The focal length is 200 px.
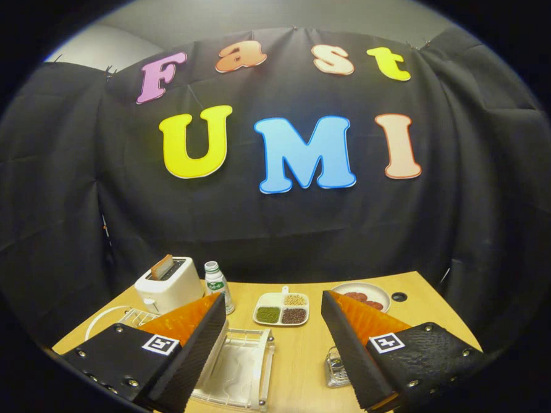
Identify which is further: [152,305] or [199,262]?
[199,262]

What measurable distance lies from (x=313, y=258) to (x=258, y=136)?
21.31 inches

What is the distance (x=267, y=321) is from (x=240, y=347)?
12.3 cm

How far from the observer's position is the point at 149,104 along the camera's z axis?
0.634m

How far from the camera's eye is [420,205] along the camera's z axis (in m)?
0.659

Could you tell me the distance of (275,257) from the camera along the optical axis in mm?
725

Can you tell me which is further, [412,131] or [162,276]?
[412,131]

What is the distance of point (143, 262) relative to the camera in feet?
2.434

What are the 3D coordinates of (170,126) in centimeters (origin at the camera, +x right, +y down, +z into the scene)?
(-40.5, -36.2, 65.3)

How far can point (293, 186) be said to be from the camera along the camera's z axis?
0.683m

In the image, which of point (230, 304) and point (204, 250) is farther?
point (204, 250)

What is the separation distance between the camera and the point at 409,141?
62.7 centimetres

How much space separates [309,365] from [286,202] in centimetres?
56.8

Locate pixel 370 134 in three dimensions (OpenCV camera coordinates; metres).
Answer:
(0.344, -0.307, 0.640)

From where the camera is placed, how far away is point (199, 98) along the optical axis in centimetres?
63.4

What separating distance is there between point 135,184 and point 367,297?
0.975m

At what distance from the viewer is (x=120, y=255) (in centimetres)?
73.6

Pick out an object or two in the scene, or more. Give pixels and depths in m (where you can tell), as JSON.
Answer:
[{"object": "wooden table", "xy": [303, 361], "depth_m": 0.315}, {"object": "white toaster", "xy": [167, 286], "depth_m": 0.408}, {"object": "small metal basket", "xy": [337, 367]}, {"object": "white dish rack", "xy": [241, 367]}, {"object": "small bottle", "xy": [217, 283], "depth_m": 0.470}, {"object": "plate", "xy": [94, 322]}]
